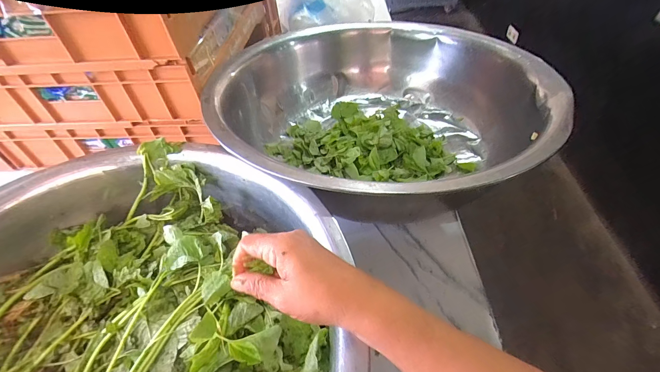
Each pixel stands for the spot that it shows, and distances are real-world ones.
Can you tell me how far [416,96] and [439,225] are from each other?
0.386 m

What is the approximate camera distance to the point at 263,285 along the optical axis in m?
0.270

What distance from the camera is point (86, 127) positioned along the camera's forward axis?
2.088 feet

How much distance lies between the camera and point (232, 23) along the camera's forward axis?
2.415 ft

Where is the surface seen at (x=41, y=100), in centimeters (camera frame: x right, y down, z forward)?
(-54.1, -15.9, 59.2)

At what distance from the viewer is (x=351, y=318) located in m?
0.246

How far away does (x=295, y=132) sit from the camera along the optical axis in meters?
0.729

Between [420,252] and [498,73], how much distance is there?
406 mm

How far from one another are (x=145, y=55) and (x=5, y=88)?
30.7 cm

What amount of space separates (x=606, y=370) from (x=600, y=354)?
4.12 inches

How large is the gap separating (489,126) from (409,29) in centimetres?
30.1

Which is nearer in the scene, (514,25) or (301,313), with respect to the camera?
(301,313)

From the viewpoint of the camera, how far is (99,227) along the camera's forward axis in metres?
0.458

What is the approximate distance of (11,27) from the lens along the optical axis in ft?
1.652

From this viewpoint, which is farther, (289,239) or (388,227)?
(388,227)

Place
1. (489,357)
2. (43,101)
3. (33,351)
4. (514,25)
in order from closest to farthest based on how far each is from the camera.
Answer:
(489,357)
(33,351)
(43,101)
(514,25)

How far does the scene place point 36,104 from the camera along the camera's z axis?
60.0 cm

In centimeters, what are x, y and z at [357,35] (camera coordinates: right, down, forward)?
(5.5, -30.5, 63.9)

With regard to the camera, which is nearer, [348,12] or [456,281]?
[456,281]

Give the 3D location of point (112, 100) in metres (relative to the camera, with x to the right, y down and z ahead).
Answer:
(-0.398, -0.157, 0.580)

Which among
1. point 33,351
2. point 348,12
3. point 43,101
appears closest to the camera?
point 33,351

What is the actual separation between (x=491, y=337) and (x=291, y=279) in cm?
32.8

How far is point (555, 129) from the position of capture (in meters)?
0.439
